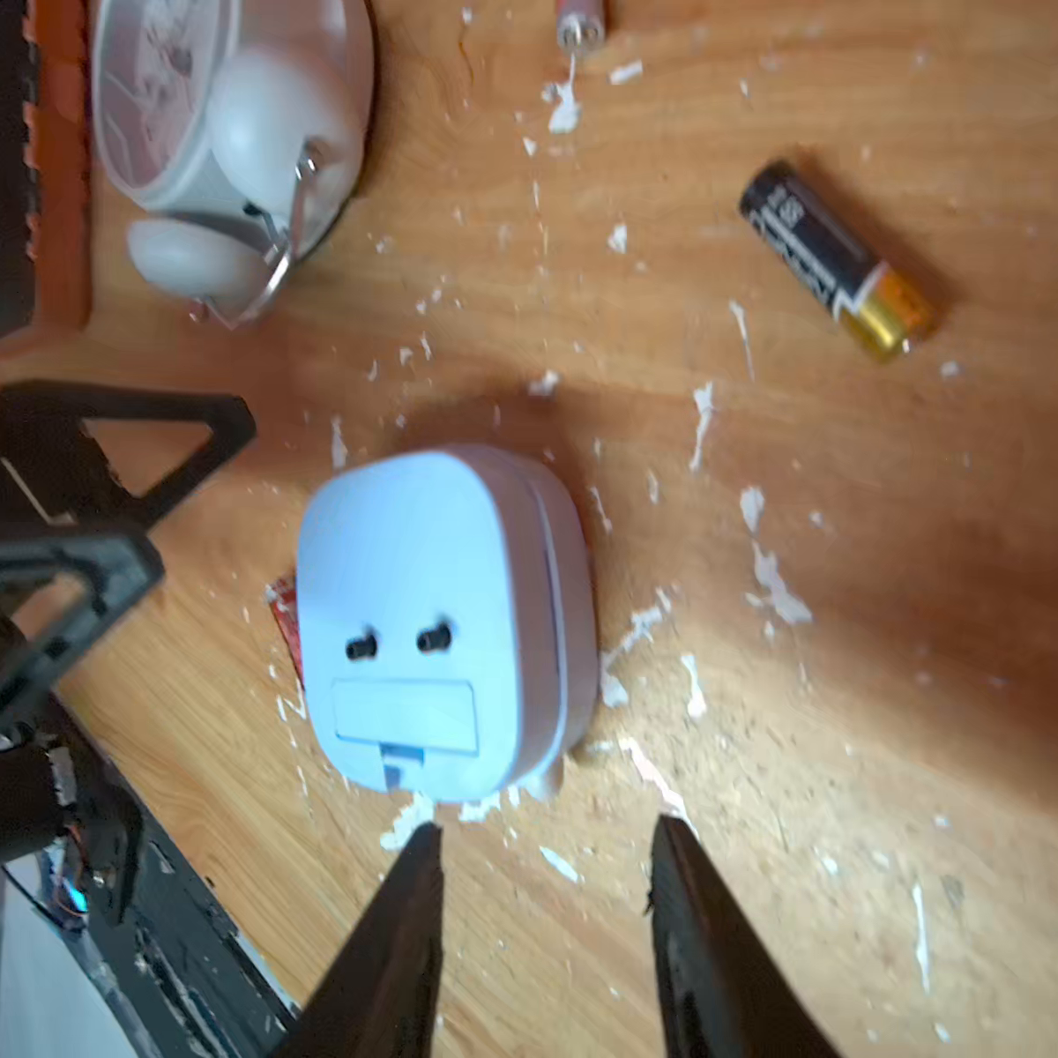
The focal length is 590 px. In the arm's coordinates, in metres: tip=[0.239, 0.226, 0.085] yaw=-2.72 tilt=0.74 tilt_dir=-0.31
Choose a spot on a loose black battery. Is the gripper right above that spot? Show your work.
Loose black battery: pixel (837, 262)
Going straight down, the gripper lands at: (712, 727)
Error right in the picture ≈ 0.032 m
Error up in the picture ≈ 0.101 m
Picture right, in the arm's axes = (cos(yaw), sin(yaw)) = (cos(-2.72), sin(-2.72)) = (-0.912, -0.409)
Picture up, in the arm's axes = (-sin(yaw), cos(yaw)) = (0.409, -0.912)
Move = error right × picture right + error up × picture up = 0.032 × (-0.912, -0.409) + 0.101 × (0.409, -0.912) = (0.012, -0.105) m
New position = tip + move = (0.239, 0.226) + (0.012, -0.105) = (0.251, 0.121) m
Length of the move = √(0.012² + (-0.105)²) = 0.106 m
Lined up (within 0.02 m)? 0.106 ≥ 0.02, so no
